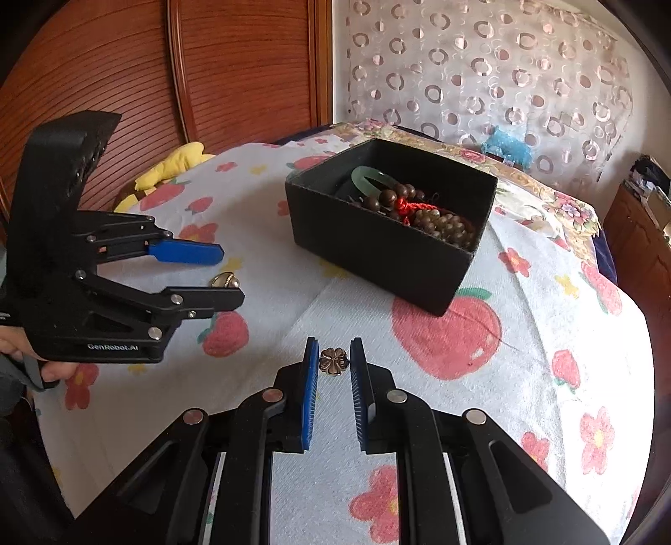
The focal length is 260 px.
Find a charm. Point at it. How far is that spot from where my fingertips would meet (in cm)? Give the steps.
Where the fingertips would meet: pixel (336, 353), depth: about 12.9 cm
Charm: pixel (334, 361), depth: about 11.8 cm
Forward = object depth - fingertip depth = 11.8 - 12.9 = -1.1 cm
Right of the fingertips: about -0.1 cm
Down from the fingertips: about 0.0 cm
Straight-line distance = sqrt(forward^2 + right^2 + down^2) = sqrt((-1.1)^2 + (-0.1)^2 + 0.0^2) = 1.1 cm
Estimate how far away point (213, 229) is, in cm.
22.7
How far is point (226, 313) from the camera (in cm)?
16.4
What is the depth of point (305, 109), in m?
1.082
